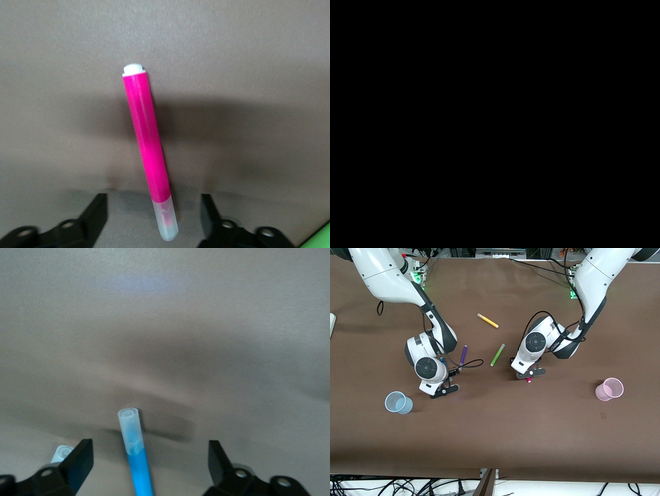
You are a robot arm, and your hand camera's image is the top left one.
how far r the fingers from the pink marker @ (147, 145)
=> I estimate 0.057 meters.
